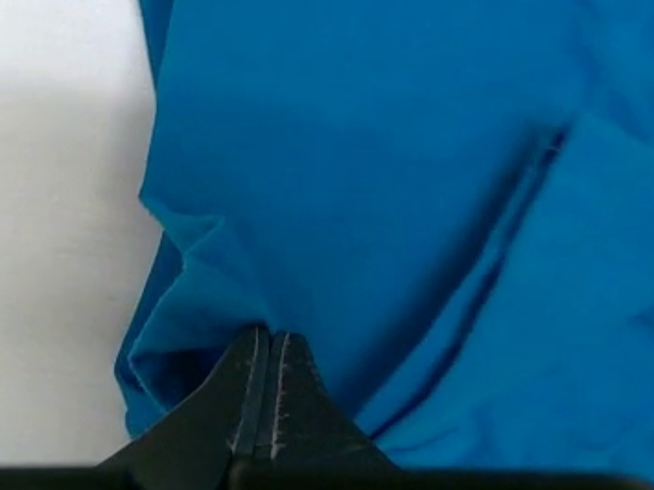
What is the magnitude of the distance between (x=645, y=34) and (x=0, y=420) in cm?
25.0

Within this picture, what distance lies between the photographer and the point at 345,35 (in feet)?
0.732

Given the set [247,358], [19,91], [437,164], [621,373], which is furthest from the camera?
[621,373]

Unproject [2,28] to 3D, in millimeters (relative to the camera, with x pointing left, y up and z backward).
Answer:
(92, 62, -203)

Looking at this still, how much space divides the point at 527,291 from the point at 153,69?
0.142 metres

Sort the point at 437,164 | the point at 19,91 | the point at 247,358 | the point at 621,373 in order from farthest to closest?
the point at 621,373
the point at 437,164
the point at 19,91
the point at 247,358

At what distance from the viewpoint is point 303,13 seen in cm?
21.9

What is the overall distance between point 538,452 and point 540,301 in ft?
0.212

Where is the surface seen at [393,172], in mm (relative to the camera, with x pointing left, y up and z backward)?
(-21, 24, -238)

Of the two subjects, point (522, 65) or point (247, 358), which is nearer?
point (247, 358)

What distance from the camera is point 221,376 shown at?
0.372 feet

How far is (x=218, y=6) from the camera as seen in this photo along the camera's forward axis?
0.214m

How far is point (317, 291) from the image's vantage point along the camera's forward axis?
24.5cm

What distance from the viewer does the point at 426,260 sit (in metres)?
0.247

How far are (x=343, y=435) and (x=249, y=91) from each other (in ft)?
0.501

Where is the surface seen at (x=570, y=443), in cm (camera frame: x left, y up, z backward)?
(-9.2, -7.5, -27.4)

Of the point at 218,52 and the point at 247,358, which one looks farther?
the point at 218,52

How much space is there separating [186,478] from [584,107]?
204 millimetres

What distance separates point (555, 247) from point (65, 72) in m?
0.166

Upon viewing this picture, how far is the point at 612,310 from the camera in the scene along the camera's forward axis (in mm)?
255

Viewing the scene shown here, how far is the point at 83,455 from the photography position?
9.98 inches

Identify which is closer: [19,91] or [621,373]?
[19,91]

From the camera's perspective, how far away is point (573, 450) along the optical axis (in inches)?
10.84
